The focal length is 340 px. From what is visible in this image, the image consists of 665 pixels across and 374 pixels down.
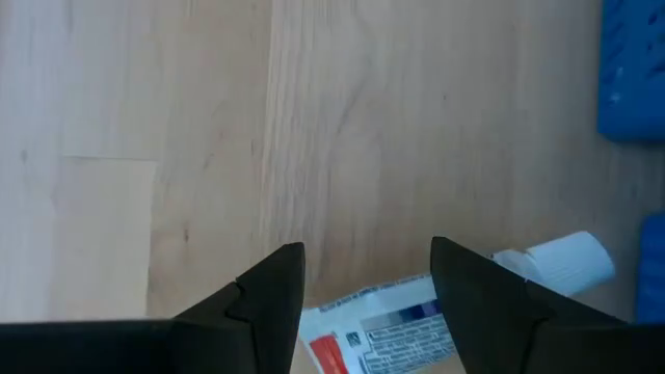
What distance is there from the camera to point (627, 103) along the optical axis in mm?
96

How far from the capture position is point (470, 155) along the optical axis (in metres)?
0.119

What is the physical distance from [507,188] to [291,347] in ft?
0.289

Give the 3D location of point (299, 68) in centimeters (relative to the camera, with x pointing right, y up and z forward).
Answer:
(-1.4, 4.7, 13.0)

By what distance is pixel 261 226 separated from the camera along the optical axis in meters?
0.130

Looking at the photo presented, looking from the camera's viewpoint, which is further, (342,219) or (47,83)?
(47,83)

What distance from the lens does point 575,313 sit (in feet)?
0.199

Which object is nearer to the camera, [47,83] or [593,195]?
[593,195]

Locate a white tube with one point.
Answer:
[417, 322]

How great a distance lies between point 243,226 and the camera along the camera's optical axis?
0.431 ft

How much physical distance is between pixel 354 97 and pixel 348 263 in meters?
0.062

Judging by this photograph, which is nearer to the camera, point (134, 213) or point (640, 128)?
point (640, 128)

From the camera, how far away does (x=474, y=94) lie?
0.120 metres

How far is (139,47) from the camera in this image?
0.461 ft

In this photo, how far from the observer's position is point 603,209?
112 mm

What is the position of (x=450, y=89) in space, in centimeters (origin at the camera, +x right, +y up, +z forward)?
(4.2, 3.6, 12.1)

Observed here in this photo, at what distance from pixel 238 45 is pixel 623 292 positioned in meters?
0.164
